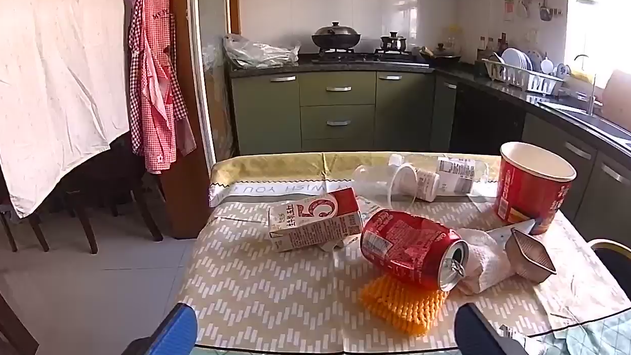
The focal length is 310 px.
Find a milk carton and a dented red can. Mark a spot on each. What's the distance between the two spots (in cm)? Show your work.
Milk carton: at (315, 219), depth ≈ 37.1 cm
Dented red can: at (406, 254), depth ≈ 30.1 cm
Gap in the image plane ≈ 9.9 cm
Depth gap = 37.1 − 30.1 = 7.0 cm
Total distance = √(gap in the image plane² + depth gap²) = √(9.9² + 7.0²) = 12.1 cm
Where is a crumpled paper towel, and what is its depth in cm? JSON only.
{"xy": [482, 261], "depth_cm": 31.2}
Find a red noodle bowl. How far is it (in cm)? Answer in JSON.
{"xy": [533, 188], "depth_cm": 36.6}
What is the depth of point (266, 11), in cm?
187.1
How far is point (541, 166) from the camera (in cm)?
42.5
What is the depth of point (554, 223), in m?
0.430
